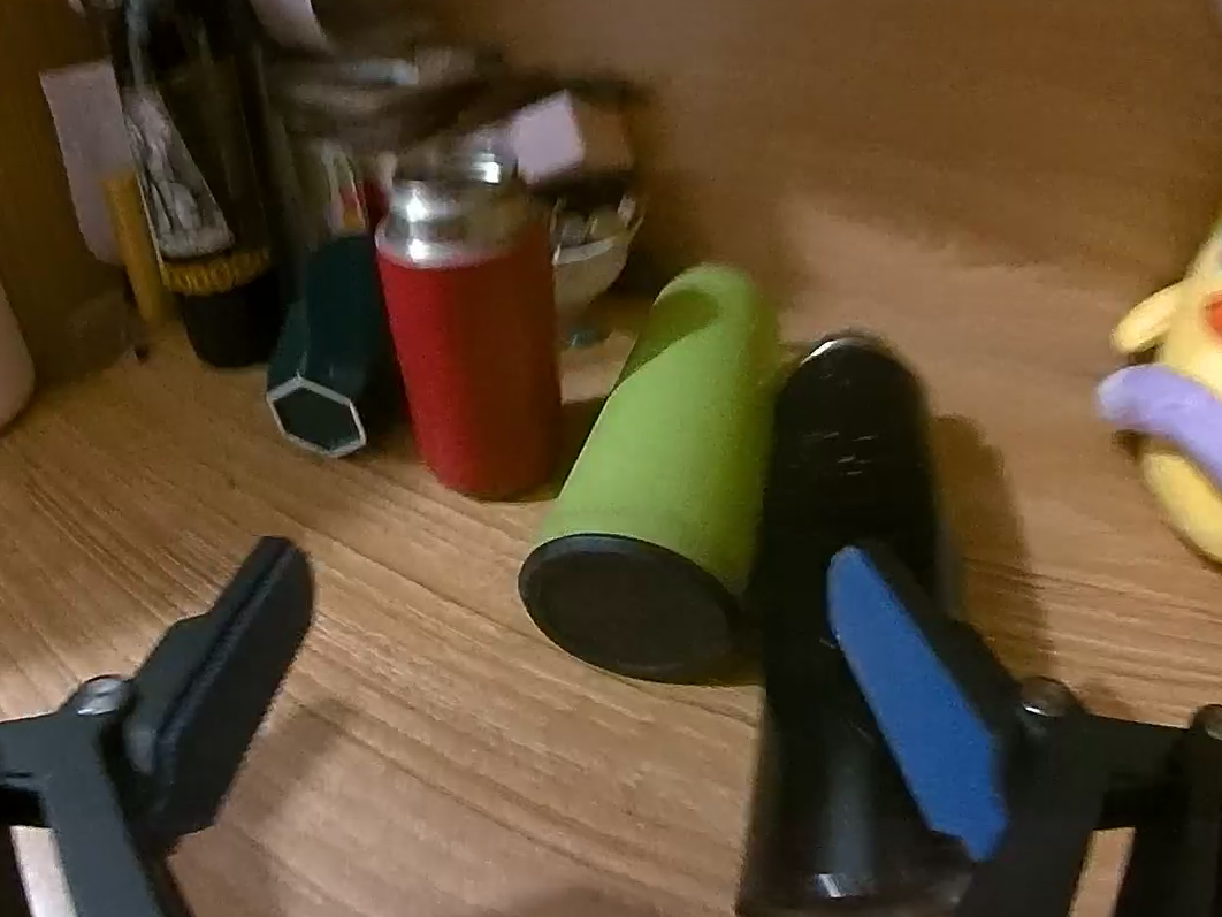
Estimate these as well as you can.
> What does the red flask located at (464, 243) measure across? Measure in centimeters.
roughly 5.8 cm
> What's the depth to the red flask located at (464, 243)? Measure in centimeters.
Maybe 22.2 cm.
